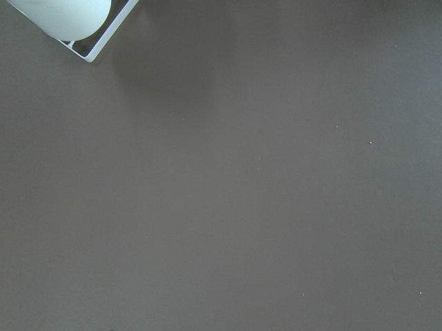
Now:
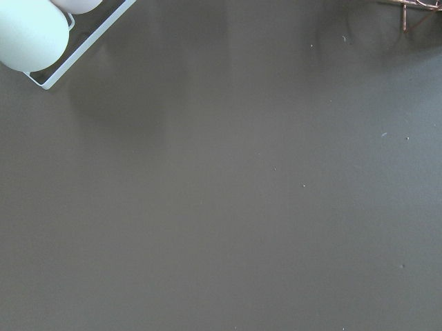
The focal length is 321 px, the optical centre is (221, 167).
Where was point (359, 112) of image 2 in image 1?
[430, 55]
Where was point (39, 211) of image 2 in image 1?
[96, 187]
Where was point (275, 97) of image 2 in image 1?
[333, 47]
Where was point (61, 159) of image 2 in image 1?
[112, 133]
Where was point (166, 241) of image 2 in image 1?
[226, 210]
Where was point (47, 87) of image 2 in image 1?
[91, 60]
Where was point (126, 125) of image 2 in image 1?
[174, 92]
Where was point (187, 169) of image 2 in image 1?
[241, 133]
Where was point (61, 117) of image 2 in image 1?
[107, 90]
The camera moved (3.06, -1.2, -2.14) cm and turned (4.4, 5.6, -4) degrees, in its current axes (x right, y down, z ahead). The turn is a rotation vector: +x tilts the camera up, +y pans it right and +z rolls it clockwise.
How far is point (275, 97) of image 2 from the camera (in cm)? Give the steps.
Match in image 1: (333, 47)
Lens distortion: small
Corrected for the turn = (333, 47) rotated by (-4.4, -5.6, 4) degrees = (303, 84)
Shift in x = 303 − 275 = 28 px
Pixels from centre = 303 − 221 = 82 px
Depth = (focal length × move right − pixels from centre × move ahead) ÷ shift = (321 × 3.06 − 82 × (-2.14)) ÷ 28 = (982.26 − (-175.48)) ÷ 28 = 1157.74 ÷ 28 = 41.3 cm
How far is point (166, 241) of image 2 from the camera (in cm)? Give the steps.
Match in image 1: (226, 210)
Lens distortion: small
Corrected for the turn = (226, 210) rotated by (-4.4, -5.6, 4) degrees = (190, 235)
Shift in x = 190 − 166 = 24 px
Pixels from centre = 190 − 221 = -31 px
Depth = (focal length × move right − pixels from centre × move ahead) ÷ shift = (321 × 3.06 − (-31) × (-2.14)) ÷ 24 = (982.26 − 66.34) ÷ 24 = 915.92 ÷ 24 = 38.2 cm
